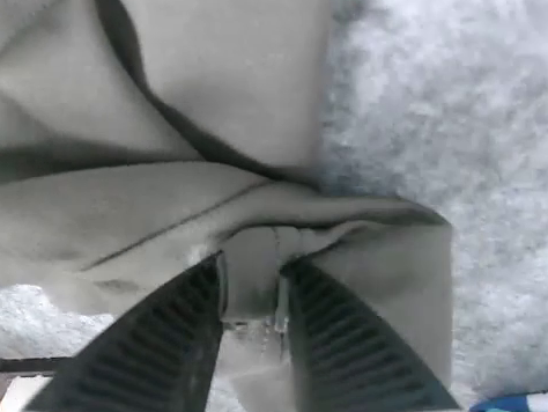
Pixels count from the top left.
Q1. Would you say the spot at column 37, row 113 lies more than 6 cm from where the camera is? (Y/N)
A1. Y

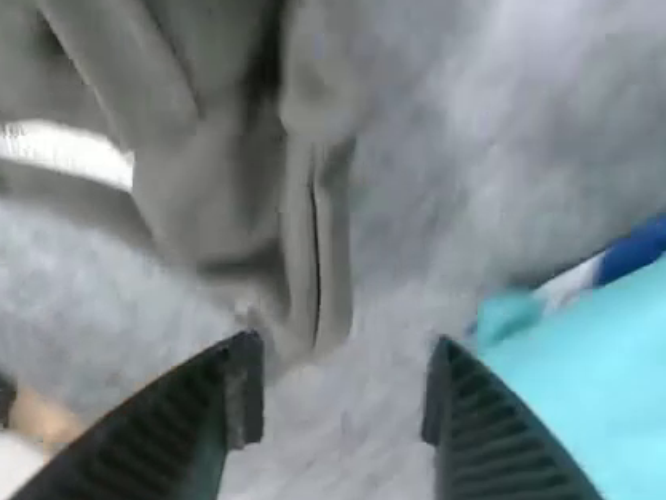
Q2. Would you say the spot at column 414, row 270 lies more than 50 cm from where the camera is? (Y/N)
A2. N

